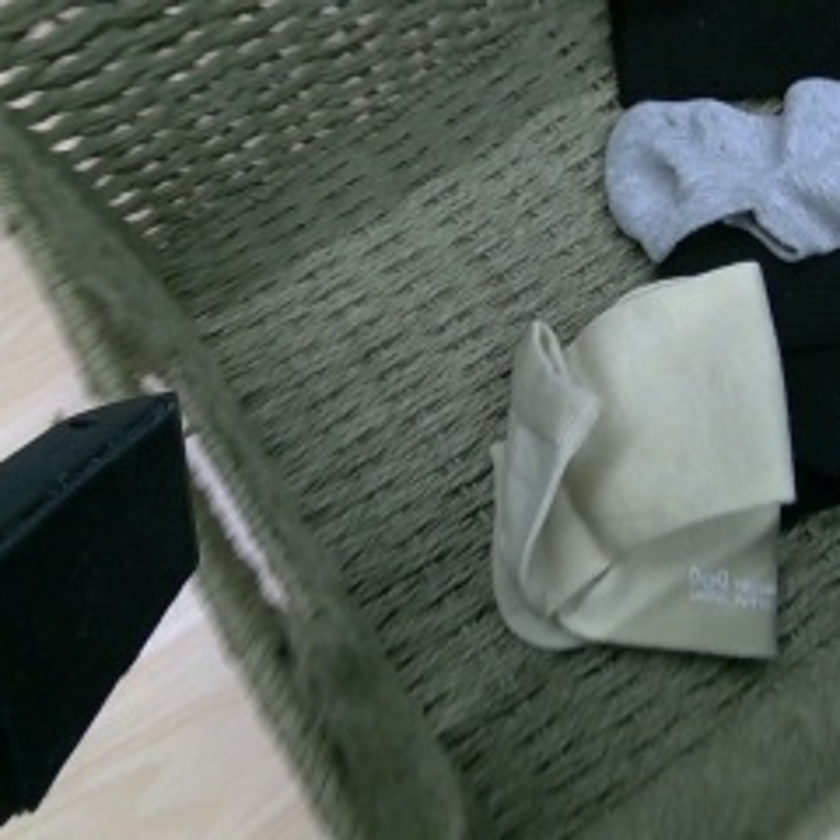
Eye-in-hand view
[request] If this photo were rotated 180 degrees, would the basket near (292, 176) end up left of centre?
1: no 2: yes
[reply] 1
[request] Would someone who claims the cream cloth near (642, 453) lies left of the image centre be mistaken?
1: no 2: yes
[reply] 2
